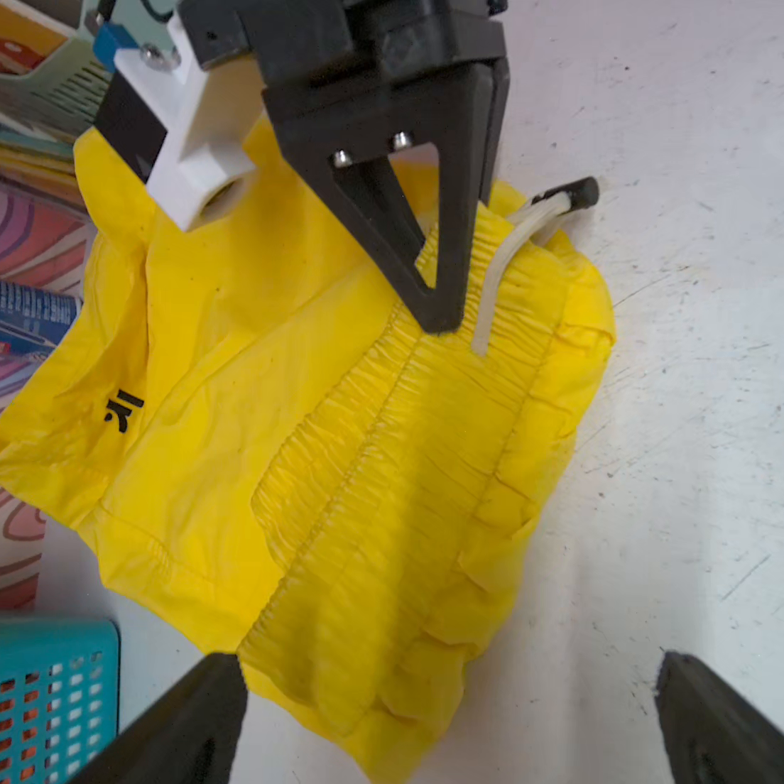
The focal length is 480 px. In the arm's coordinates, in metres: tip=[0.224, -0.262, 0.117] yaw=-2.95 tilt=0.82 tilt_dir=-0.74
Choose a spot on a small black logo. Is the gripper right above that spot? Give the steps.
Small black logo: at (119, 409)
Where the gripper would land: (597, 589)
Gap right in the picture ~ -0.333 m
Gap up in the picture ~ 0.094 m
Picture right, in the arm's axes = (cos(yaw), sin(yaw)) = (cos(-2.95), sin(-2.95)) = (-0.982, -0.190)
Picture up, in the arm's axes = (-sin(yaw), cos(yaw)) = (0.190, -0.982)
Move = gap right * picture right + gap up * picture up = -0.333 * (-0.982, -0.190) + 0.094 * (0.190, -0.982) = (0.345, -0.029) m
New position = tip + move = (0.224, -0.262) + (0.345, -0.029) = (0.569, -0.291) m
Distance to move = sqrt(0.345**2 + (-0.029)**2) = 0.346 m
Lined up (within 0.02 m)? 0.346 >= 0.02, so no
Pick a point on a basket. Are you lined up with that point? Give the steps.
Basket: at (29, 670)
Where the gripper would land: (597, 589)
Gap right in the picture ~ -0.354 m
Gap up in the picture ~ -0.070 m
Picture right, in the arm's axes = (cos(yaw), sin(yaw)) = (cos(-2.95), sin(-2.95)) = (-0.982, -0.190)
Picture up, in the arm's axes = (-sin(yaw), cos(yaw)) = (0.190, -0.982)
Move = gap right * picture right + gap up * picture up = -0.354 * (-0.982, -0.190) + (-0.070) * (0.190, -0.982) = (0.334, 0.136) m
New position = tip + move = (0.224, -0.262) + (0.334, 0.136) = (0.558, -0.126) m
Distance to move = sqrt(0.334**2 + 0.136**2) = 0.361 m
Lined up (within 0.02 m)? 0.361 >= 0.02, so no
